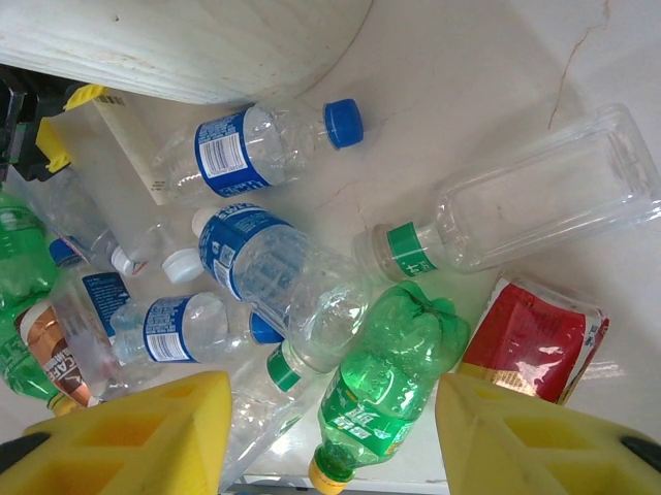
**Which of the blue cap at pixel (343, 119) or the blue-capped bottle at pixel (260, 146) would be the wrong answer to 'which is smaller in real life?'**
the blue-capped bottle

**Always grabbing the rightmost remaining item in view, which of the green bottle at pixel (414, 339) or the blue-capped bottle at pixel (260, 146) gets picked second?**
the blue-capped bottle

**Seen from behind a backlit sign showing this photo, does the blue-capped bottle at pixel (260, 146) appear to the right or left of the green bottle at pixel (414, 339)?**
right

